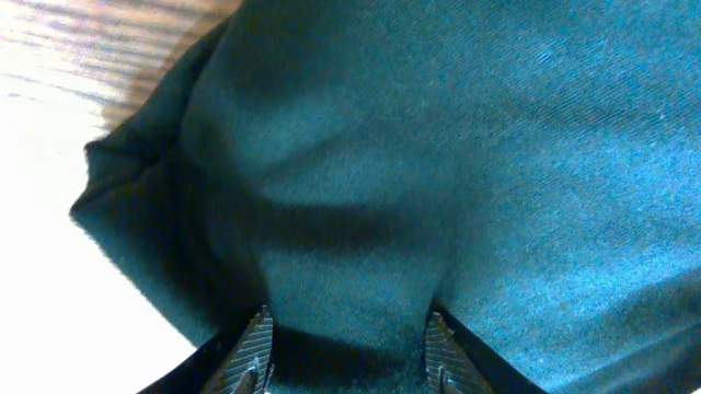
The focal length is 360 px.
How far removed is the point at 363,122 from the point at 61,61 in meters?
0.081

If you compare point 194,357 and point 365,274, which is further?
point 365,274

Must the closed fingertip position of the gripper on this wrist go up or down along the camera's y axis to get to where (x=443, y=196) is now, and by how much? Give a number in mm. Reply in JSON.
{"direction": "up", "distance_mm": 34}

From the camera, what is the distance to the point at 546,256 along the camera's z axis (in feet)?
0.323

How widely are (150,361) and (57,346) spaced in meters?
0.039

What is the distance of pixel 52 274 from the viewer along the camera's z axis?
0.133 metres

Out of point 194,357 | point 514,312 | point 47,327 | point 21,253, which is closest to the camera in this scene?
point 194,357

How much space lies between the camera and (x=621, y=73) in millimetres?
83

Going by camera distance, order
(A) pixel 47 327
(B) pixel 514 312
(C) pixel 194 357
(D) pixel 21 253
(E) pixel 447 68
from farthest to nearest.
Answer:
1. (A) pixel 47 327
2. (D) pixel 21 253
3. (B) pixel 514 312
4. (E) pixel 447 68
5. (C) pixel 194 357

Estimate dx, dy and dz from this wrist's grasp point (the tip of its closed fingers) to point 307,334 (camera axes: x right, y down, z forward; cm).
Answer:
(-1.2, 0.7, 1.0)

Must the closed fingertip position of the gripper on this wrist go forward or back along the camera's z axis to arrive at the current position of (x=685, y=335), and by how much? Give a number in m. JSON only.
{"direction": "forward", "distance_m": 0.020}

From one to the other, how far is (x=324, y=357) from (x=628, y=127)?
4.03 inches

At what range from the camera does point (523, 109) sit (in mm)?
87

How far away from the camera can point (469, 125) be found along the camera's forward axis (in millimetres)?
89

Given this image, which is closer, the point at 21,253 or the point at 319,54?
the point at 319,54

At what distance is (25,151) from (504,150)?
5.40 inches

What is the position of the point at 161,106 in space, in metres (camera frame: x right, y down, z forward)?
(-0.050, -0.024, 0.094)

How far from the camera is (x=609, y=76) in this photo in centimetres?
8.3

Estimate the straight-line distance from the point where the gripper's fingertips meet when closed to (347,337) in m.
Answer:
0.012

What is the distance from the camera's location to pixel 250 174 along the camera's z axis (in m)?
0.094

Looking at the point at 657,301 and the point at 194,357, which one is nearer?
the point at 194,357

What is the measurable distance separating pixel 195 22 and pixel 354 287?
0.082 m

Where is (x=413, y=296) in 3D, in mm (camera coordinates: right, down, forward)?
(18, 28, 101)

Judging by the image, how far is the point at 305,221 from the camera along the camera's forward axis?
3.80 inches

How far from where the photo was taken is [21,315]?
5.66 inches

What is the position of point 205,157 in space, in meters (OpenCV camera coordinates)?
(-0.039, -0.011, 0.095)

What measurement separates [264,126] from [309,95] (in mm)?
14
